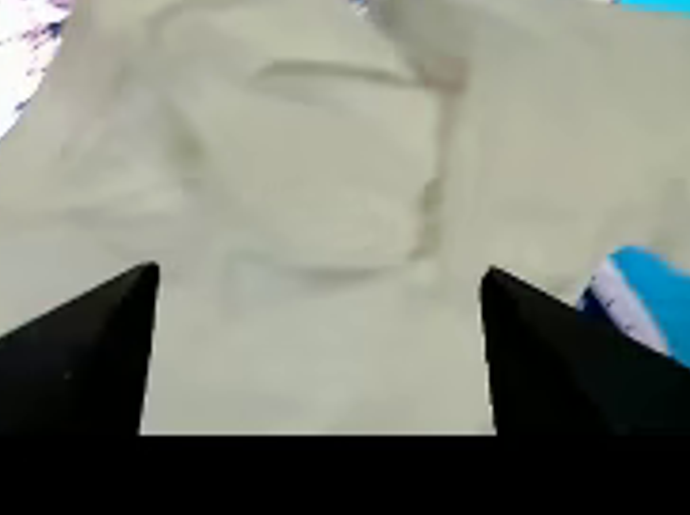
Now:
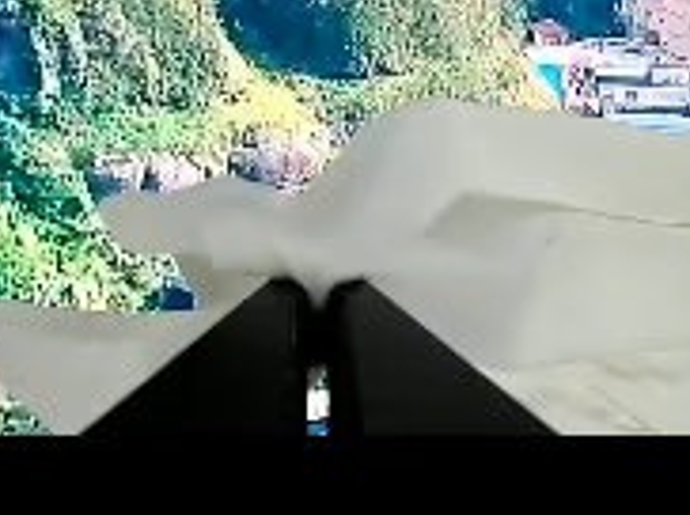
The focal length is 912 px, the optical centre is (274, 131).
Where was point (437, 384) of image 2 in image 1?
on the gripper
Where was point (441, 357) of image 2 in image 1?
on the gripper
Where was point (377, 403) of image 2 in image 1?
on the gripper
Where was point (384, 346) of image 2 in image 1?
on the gripper
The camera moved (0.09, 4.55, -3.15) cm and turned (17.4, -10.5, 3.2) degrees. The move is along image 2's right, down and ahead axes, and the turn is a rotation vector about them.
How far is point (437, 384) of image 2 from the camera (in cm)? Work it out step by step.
Match in image 1: it moves with the camera, so can't triangulate
Depth ~ 11.6 cm
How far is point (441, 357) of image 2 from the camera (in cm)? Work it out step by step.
Match in image 1: it moves with the camera, so can't triangulate
Depth ~ 12.4 cm
